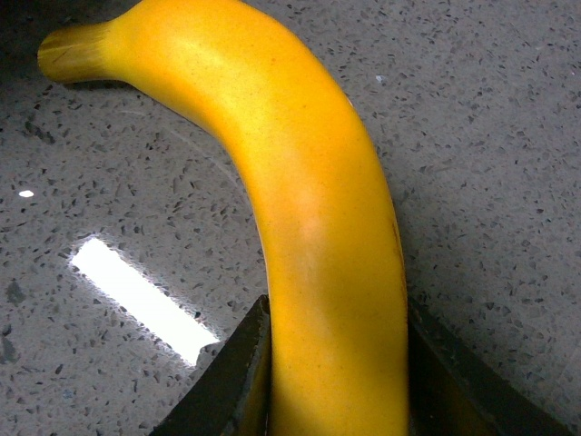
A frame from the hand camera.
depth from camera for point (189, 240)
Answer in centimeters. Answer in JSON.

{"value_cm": 11.3}

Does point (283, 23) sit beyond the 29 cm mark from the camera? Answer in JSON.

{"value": false}

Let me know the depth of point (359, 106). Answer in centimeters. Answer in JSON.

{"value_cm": 12.9}

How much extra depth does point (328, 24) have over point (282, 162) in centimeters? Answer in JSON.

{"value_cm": 5.7}

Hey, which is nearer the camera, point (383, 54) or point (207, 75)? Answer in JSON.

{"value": "point (207, 75)"}

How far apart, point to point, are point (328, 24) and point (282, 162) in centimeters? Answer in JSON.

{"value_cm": 8.5}

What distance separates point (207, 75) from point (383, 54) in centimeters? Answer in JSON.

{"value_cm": 7.7}

